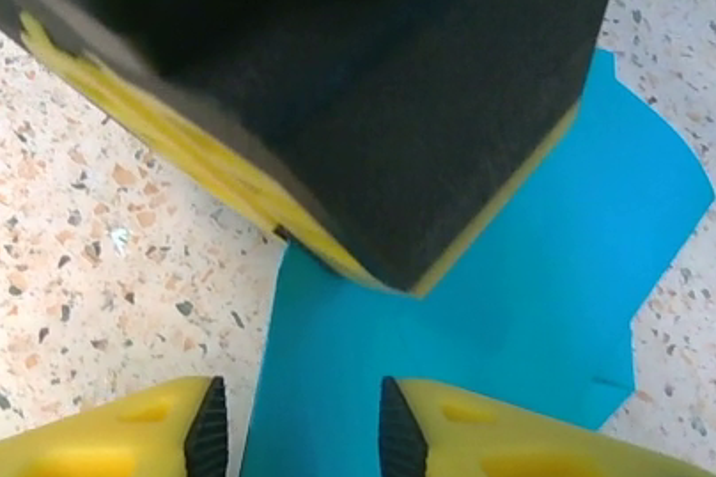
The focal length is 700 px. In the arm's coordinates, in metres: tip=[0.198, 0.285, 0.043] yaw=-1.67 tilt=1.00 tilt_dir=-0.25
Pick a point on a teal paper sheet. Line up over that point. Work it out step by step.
Teal paper sheet: pixel (525, 327)
Where the gripper would land: (263, 441)
Error right in the image ≈ 0.055 m
Error up in the image ≈ 0.023 m
Image right, in the arm's axes = (cos(yaw), sin(yaw)) = (cos(-1.67), sin(-1.67)) = (-0.099, -0.995)
Image up, in the arm's axes = (-sin(yaw), cos(yaw)) = (0.995, -0.099)
Move = error right × image right + error up × image up = 0.055 × (-0.099, -0.995) + 0.023 × (0.995, -0.099) = (0.017, -0.057) m
Goal = tip + move = (0.198, 0.285) + (0.017, -0.057) = (0.215, 0.228) m
Length of the move = √(0.017² + (-0.057)²) = 0.059 m
Lined up before the move (within 0.02 m)? 0.059 ≥ 0.02, so no
